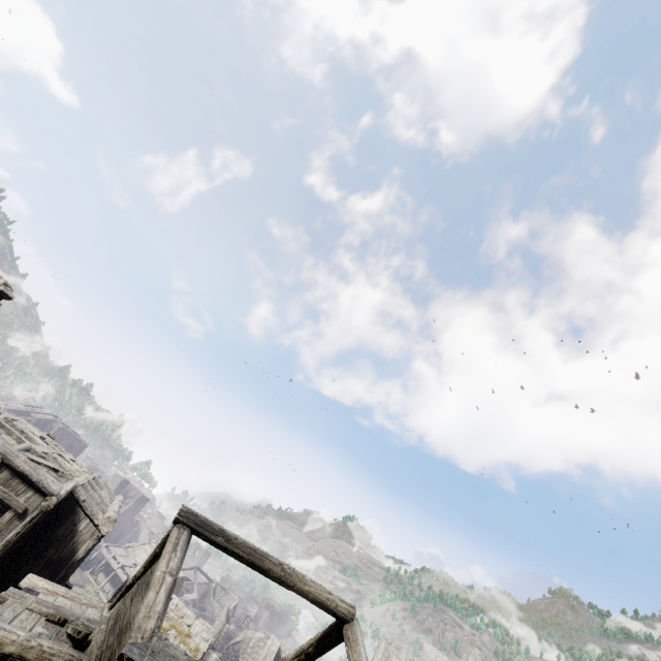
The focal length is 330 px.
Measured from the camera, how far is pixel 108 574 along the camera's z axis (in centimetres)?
4009

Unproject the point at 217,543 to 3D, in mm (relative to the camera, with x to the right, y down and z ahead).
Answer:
(-2677, 5049, 7824)

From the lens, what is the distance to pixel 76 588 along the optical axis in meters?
34.0

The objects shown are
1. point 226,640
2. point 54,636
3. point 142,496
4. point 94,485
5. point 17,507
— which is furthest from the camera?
point 142,496

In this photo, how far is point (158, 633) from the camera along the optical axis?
5102 millimetres

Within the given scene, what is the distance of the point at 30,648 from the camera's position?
5.98 metres

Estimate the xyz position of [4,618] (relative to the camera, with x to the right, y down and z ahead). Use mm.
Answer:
(-6547, 5779, 6641)

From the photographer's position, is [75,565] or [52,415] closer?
[75,565]

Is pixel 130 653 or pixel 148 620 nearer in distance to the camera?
pixel 130 653

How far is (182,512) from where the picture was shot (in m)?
7.79

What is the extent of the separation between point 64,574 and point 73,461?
6625mm

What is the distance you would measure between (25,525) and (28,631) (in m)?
5.85

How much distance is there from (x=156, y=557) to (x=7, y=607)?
9.64 ft

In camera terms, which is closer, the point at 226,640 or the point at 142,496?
the point at 226,640

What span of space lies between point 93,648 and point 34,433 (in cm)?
1424

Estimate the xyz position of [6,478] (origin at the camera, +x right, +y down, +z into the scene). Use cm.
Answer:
(-1090, 499, 1112)

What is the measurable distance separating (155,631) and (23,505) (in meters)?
9.60

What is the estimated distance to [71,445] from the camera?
52500 millimetres

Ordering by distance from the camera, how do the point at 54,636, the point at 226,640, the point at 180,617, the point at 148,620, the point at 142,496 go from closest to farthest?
the point at 148,620 < the point at 54,636 < the point at 180,617 < the point at 226,640 < the point at 142,496

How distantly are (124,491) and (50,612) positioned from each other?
69.8 m

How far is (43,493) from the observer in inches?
450

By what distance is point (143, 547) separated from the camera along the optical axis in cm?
4200

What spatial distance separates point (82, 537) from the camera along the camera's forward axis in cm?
1323
